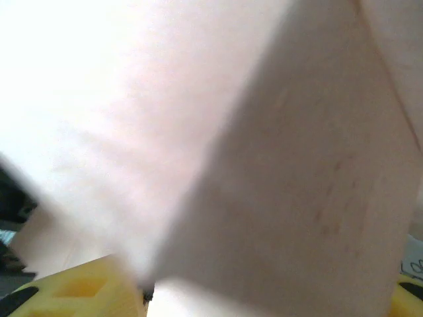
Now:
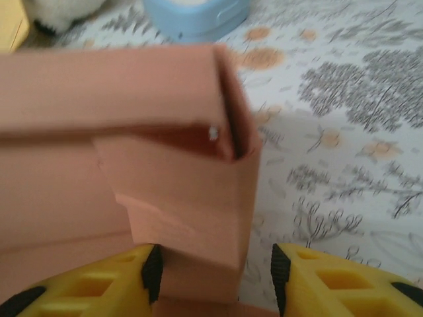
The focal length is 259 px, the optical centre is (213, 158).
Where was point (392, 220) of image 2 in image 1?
out of view
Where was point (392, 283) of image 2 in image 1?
on the gripper
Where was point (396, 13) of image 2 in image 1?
out of view
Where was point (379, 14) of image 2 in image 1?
out of view
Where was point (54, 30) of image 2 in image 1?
out of view
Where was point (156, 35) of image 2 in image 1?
out of view
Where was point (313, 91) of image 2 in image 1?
out of view
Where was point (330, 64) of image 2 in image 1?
out of view
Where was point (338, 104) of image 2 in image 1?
out of view
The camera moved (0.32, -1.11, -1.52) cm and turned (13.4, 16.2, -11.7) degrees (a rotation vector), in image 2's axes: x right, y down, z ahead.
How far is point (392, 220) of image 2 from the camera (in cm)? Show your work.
In image 1: out of view, so can't triangulate
Depth by eye ≈ 13.1 cm
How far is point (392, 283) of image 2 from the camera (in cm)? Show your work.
In image 1: it moves with the camera, so can't triangulate
Depth by eye ≈ 6.2 cm
